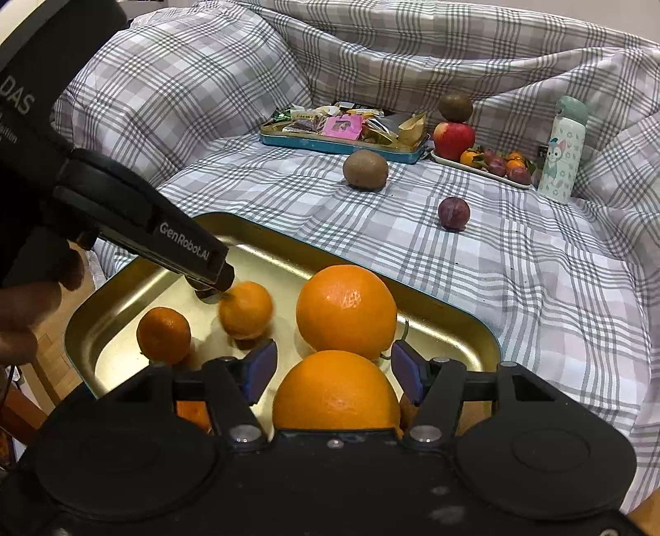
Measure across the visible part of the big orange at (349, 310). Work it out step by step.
Actual size ~ 6.9 cm
Endpoints: (297, 302), (396, 317)
Size in pixels = sqrt((396 - 297)**2 + (317 - 302)**2) = 100 px
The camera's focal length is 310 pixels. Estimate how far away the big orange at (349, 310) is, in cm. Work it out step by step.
Distance from the camera = focal length * actual size / size in pixels = 310 * 6.9 / 100 = 21.4 cm
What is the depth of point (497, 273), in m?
0.27
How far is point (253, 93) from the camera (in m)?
0.54
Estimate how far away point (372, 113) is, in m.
0.57
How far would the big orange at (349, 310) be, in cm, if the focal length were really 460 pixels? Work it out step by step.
Distance from the camera = focal length * actual size / size in pixels = 460 * 6.9 / 100 = 31.7 cm
